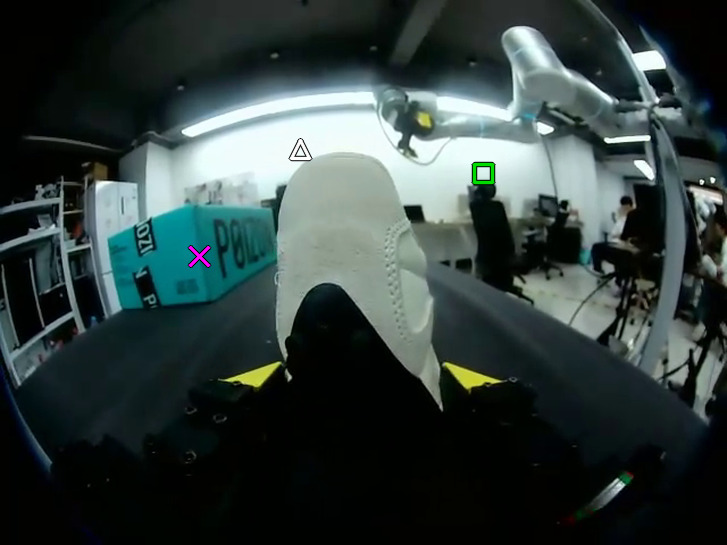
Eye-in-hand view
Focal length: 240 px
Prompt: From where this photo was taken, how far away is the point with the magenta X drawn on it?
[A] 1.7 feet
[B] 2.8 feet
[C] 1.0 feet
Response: C

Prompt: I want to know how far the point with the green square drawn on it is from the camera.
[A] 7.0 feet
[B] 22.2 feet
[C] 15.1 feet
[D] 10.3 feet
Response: D

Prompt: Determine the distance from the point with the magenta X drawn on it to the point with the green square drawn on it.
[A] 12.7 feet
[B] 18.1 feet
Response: A

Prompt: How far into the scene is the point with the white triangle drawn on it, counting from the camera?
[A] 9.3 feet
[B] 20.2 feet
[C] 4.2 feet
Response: A

